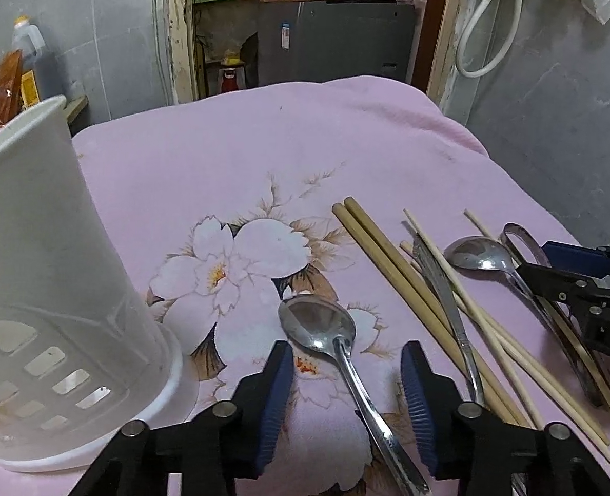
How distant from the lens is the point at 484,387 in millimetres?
128

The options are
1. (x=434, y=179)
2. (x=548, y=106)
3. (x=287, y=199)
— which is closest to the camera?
(x=287, y=199)

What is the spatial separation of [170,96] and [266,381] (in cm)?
71.1

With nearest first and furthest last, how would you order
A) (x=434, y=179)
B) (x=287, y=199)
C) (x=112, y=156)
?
(x=287, y=199)
(x=434, y=179)
(x=112, y=156)

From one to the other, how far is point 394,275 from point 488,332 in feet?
0.211

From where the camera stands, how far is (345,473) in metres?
0.103

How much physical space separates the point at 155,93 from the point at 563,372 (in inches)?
31.16

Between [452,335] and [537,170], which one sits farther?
[537,170]

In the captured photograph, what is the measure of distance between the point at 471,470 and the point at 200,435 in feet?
0.210

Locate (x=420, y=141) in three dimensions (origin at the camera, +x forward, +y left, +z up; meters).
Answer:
(0.289, -0.113, 0.108)

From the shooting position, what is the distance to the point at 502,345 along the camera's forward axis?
0.144 m

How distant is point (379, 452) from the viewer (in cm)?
11.0

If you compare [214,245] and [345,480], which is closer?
[345,480]

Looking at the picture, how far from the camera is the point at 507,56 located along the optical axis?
630mm

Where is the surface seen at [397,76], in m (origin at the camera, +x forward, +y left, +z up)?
(1.125, -0.360, 0.719)

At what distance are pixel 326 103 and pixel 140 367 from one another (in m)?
0.330

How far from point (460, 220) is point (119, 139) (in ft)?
1.160

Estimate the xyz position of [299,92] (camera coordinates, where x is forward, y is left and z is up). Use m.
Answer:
(0.359, 0.011, 0.194)

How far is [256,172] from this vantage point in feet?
0.814

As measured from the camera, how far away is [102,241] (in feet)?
0.259

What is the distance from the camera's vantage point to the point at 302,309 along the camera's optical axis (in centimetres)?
15.7

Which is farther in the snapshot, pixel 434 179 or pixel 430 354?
pixel 434 179

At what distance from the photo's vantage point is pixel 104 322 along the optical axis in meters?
0.078
